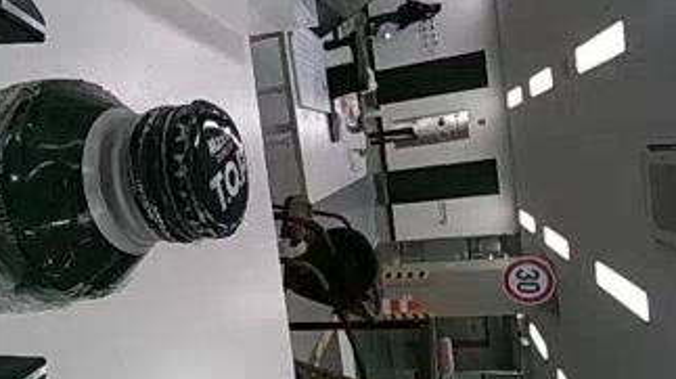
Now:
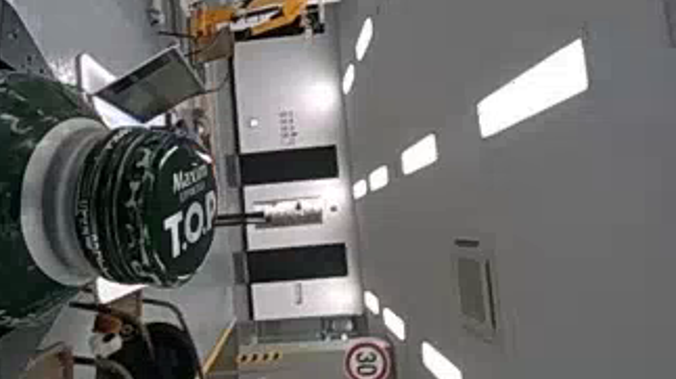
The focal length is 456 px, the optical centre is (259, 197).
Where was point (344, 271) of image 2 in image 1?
[494, 188]
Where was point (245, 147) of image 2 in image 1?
[381, 63]
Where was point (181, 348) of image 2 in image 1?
[360, 251]
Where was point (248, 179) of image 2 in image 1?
[384, 97]
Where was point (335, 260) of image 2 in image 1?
[484, 177]
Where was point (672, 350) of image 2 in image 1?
out of view
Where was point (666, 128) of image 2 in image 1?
out of view
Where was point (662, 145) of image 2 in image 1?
out of view
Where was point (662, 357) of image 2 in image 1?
out of view
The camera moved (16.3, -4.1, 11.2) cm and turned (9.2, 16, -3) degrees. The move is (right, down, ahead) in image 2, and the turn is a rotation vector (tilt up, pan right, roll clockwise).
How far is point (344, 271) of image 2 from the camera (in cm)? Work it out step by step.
Match in image 1: (494, 188)
Lens distortion: small
Corrected for the turn = (494, 188) rotated by (-9.2, -16, 3) degrees = (350, 268)
Disparity in x = 350 - 344 = 6 px, too small to triangulate
Estimated depth ≈ 820.1 cm
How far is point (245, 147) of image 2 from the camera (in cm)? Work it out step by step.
Match in image 1: (381, 63)
Lens distortion: small
Corrected for the turn = (381, 63) rotated by (-9.2, -16, 3) degrees = (253, 146)
Disparity in x = 253 - 245 = 8 px, too small to triangulate
Estimated depth ≈ 800.4 cm
